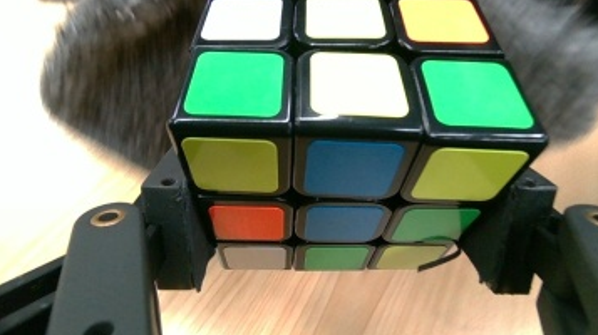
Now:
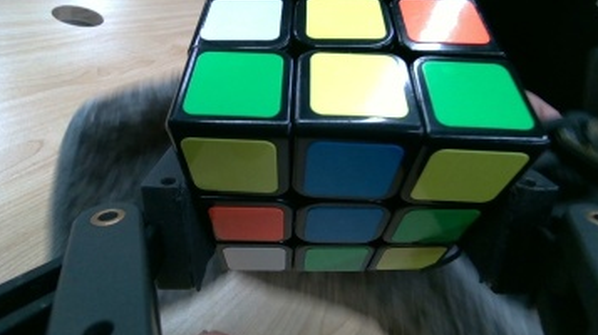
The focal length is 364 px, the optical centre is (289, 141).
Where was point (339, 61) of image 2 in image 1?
moved
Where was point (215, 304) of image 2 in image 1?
hidden
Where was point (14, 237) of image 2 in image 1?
[39, 230]
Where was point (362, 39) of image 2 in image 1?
moved
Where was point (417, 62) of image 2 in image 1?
moved
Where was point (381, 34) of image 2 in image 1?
moved
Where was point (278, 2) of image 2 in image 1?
moved
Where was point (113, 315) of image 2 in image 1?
on the gripper
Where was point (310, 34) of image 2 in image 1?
moved
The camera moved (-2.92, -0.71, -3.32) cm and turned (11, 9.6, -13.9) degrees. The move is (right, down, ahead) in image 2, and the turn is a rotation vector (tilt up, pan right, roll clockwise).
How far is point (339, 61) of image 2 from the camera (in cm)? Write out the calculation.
Match in image 1: it moved, so can't triangulate
Depth ≈ 7.0 cm
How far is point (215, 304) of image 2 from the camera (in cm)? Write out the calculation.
Match in image 1: hidden, so can't triangulate
Depth ≈ 20.3 cm
